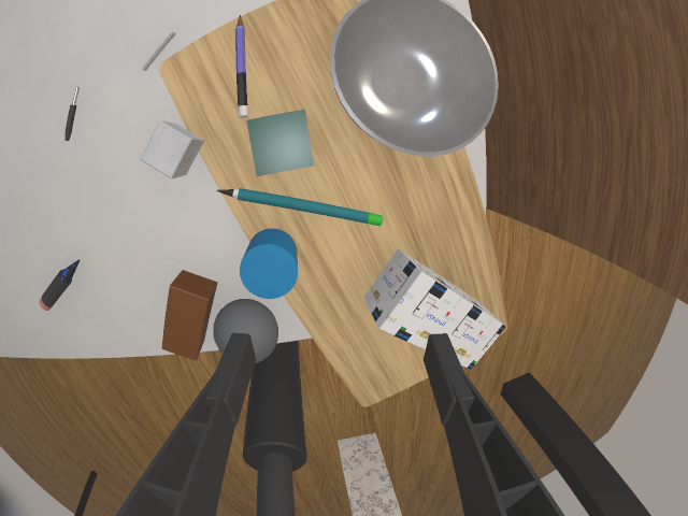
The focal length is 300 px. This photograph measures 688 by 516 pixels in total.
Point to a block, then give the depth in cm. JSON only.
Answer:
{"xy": [172, 149], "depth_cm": 18.1}

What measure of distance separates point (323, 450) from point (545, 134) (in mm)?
1902

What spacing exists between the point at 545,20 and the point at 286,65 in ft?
1.85

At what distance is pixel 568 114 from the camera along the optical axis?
402 mm

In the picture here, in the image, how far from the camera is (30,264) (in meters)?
0.21

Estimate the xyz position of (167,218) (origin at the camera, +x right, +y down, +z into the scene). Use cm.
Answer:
(-15.6, -3.5, 22.9)

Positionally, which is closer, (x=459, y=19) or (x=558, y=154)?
(x=459, y=19)

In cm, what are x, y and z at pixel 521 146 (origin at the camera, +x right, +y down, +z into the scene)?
(40.6, -25.4, 56.2)

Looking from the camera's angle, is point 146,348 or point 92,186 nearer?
point 92,186

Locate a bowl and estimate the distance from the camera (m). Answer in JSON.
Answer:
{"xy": [414, 74], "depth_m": 0.216}

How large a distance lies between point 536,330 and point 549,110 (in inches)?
59.75

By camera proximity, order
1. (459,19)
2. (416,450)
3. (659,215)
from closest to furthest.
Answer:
(459,19), (659,215), (416,450)

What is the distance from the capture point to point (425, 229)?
272 millimetres

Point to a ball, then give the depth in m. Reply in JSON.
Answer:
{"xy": [248, 323], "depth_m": 0.223}

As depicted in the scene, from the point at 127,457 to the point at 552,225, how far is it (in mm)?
2711

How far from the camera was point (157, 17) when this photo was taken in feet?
0.53

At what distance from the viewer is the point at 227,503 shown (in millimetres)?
1753

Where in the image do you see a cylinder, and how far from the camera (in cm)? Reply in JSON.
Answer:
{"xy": [270, 264], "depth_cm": 21.3}

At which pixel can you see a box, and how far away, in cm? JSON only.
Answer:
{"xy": [430, 310], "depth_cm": 23.5}

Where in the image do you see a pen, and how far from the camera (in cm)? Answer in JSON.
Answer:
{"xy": [303, 205], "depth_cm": 23.6}

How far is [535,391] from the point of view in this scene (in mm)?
1491

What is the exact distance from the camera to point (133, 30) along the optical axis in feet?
0.53

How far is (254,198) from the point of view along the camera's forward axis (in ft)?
0.75
